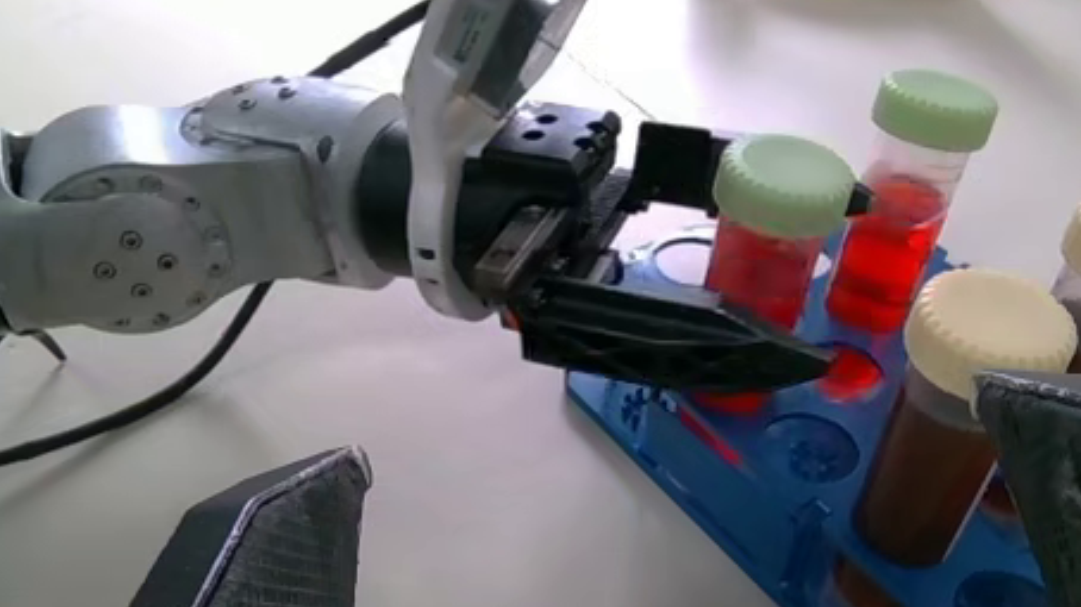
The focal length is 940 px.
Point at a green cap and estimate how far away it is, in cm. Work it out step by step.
Position in the image: (925, 108)
Endpoints: (876, 95), (992, 123)
Size in the image = √((992 − 876)² + (123 − 95)²) = 119 px
Physical size ≈ 3.1 cm
Distance = focal length × physical size ÷ size in the image = 940 × 3.1 ÷ 119 = 24.5 cm
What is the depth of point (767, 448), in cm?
25.5
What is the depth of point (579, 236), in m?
0.260
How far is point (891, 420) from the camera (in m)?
0.212
